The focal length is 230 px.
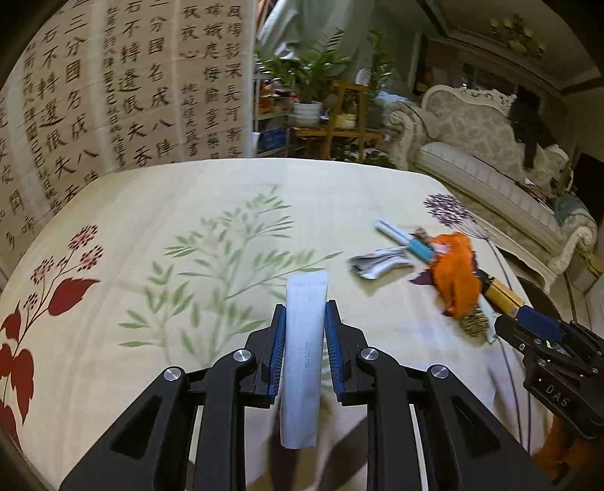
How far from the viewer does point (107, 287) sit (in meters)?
0.16

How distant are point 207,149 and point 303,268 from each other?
0.88m

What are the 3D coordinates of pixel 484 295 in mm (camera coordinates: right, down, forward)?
(195, 46, 191)

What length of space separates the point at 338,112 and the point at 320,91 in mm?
230

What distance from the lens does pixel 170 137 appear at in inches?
26.81

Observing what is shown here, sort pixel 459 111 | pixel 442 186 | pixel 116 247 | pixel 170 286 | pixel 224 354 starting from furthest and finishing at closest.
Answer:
pixel 459 111
pixel 442 186
pixel 116 247
pixel 170 286
pixel 224 354

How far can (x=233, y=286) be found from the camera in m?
0.19

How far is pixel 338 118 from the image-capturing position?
1085 mm

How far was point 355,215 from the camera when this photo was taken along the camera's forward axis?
0.28 m

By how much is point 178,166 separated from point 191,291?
30.3cm

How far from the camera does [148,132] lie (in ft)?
1.96

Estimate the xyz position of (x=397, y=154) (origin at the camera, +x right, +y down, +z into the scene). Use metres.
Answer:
(0.671, -0.717, 1.474)

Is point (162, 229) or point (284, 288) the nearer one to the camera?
point (284, 288)

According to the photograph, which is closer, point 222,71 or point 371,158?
point 222,71

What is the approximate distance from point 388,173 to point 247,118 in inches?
30.89

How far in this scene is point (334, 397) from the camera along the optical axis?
128mm

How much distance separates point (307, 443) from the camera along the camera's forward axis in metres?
0.08

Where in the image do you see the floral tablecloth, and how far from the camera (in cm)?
(188, 211), 25.9 cm
